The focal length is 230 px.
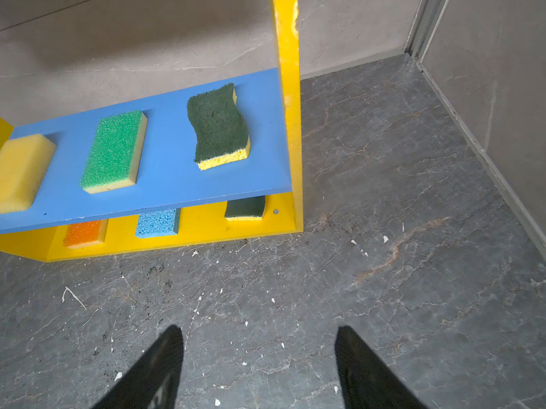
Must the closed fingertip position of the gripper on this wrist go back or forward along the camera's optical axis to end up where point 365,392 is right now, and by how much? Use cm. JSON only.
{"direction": "back", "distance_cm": 2.3}

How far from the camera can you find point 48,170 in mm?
333

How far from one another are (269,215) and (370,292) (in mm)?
188

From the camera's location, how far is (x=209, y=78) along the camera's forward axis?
541 millimetres

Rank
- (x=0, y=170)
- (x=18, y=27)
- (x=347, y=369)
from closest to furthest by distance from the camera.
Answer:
(x=347, y=369) → (x=0, y=170) → (x=18, y=27)

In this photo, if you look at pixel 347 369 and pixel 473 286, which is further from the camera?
pixel 473 286

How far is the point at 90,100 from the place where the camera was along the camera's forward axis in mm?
533

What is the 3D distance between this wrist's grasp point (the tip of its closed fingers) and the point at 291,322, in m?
0.267

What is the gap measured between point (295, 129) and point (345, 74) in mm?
439

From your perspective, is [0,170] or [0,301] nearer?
[0,170]

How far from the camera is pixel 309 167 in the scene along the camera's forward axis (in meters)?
0.443

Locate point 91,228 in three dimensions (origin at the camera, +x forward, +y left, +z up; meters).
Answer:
(0.413, 0.342, -0.042)

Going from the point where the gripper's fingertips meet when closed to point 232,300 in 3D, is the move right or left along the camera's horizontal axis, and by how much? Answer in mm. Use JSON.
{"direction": "left", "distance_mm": 58}

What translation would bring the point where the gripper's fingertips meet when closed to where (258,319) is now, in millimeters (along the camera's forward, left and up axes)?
(248, 16, -110)

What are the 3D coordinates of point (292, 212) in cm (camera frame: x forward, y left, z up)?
(39.4, -3.2, -1.4)

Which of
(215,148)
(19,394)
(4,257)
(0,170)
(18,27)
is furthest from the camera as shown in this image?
(4,257)

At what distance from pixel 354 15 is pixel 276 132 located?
37.3cm

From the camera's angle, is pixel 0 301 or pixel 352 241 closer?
pixel 352 241

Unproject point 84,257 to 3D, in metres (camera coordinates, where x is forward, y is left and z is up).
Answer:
(0.423, 0.366, -0.097)

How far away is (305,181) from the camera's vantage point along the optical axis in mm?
431

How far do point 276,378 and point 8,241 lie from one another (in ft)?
1.600

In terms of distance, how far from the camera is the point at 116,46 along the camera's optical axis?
0.452 m

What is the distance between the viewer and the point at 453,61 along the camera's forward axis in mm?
488

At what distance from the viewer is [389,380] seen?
66mm

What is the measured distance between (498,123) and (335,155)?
279mm

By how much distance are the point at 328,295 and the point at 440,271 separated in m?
0.160

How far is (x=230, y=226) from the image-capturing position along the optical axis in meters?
0.399
